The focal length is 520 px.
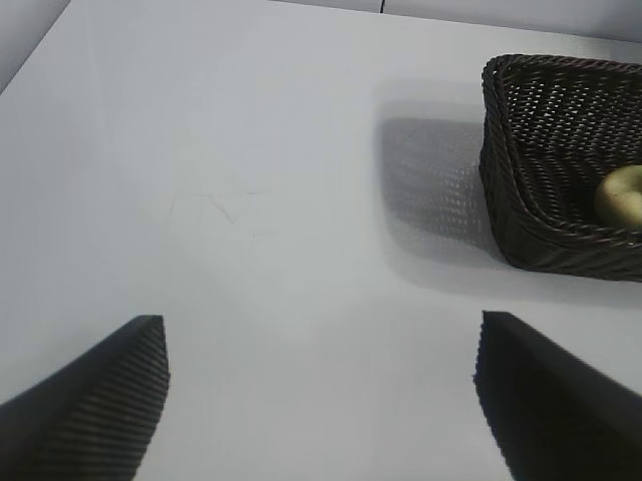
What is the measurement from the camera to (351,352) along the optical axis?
14.55 inches

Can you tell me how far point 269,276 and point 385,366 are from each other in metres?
0.11

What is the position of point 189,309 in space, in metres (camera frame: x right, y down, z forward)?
(-0.100, 0.059, 0.376)

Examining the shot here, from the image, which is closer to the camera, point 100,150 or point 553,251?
point 553,251

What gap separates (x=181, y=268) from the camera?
0.40 meters

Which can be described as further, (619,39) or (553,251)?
(619,39)

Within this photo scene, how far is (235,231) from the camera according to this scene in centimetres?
42.5

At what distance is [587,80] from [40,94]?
20.01 inches

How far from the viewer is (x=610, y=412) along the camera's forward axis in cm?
7.8

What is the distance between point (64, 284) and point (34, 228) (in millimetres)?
60

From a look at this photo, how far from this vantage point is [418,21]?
26.20 inches

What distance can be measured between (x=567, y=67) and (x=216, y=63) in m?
0.35

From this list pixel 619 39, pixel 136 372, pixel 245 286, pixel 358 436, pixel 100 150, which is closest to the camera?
pixel 136 372

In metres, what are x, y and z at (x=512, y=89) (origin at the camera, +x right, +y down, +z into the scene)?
(0.166, -0.124, 0.467)

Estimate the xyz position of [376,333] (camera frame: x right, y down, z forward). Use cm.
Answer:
(3.6, 7.8, 38.1)

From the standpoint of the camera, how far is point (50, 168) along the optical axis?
444 mm

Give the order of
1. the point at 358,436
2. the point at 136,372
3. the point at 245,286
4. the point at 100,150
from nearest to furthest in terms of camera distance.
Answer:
the point at 136,372
the point at 358,436
the point at 245,286
the point at 100,150

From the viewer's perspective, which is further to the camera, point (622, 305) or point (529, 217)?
point (622, 305)

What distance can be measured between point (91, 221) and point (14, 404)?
362mm

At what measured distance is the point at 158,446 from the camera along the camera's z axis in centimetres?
31.6

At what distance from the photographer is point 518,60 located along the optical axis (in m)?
0.45

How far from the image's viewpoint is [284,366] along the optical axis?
0.36 m
